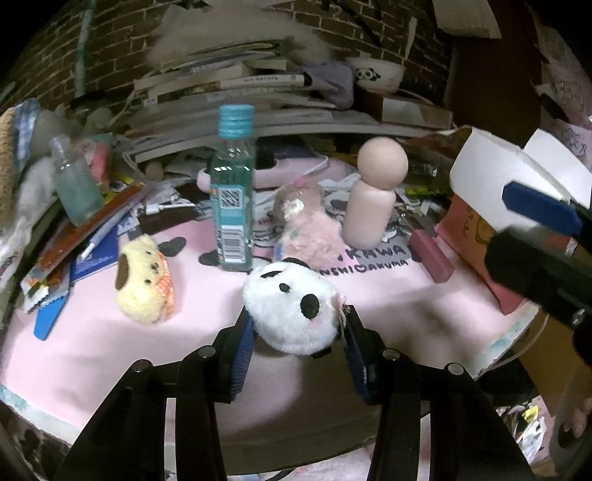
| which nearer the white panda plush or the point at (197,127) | the white panda plush |
